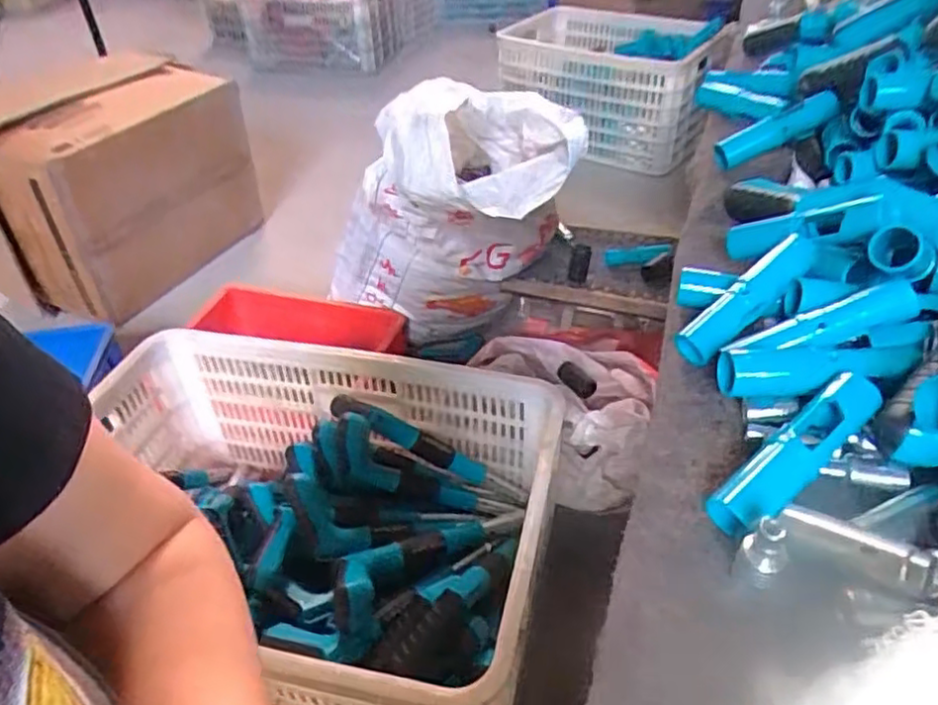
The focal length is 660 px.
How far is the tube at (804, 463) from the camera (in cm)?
38.0
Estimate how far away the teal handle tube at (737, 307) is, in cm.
49.1
